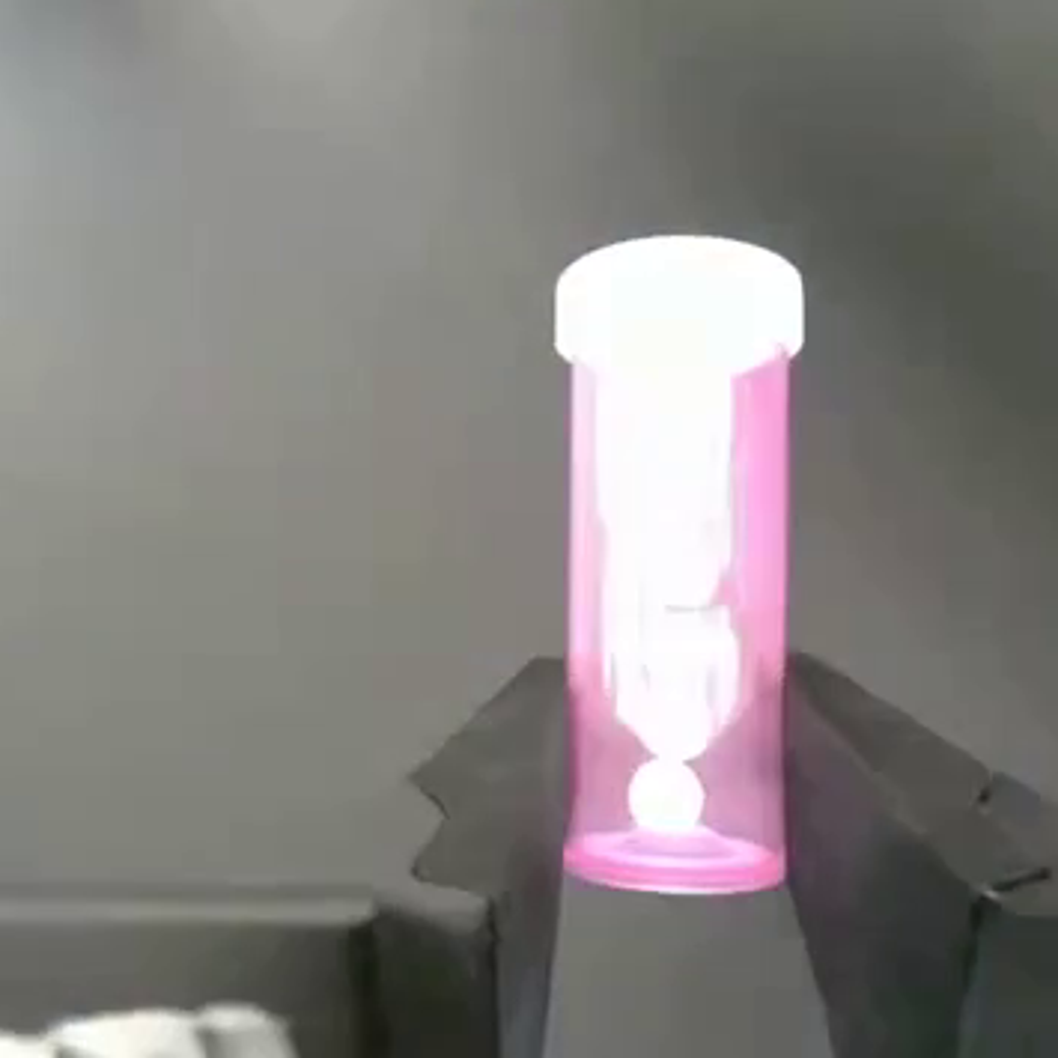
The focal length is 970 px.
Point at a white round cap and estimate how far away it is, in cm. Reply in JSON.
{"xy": [678, 302], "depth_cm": 9.5}
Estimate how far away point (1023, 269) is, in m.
0.215
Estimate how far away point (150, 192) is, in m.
0.318
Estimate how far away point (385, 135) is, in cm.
29.5
